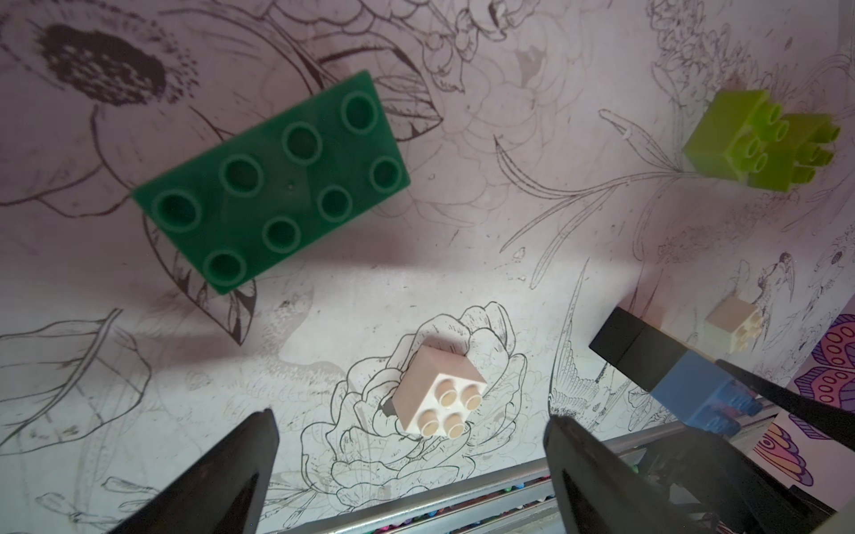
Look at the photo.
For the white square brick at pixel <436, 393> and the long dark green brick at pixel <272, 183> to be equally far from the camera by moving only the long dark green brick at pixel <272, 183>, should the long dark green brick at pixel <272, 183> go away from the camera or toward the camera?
away from the camera

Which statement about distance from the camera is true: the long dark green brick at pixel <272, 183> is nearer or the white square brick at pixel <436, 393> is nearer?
the long dark green brick is nearer

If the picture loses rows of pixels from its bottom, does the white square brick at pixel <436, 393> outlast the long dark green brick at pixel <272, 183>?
no

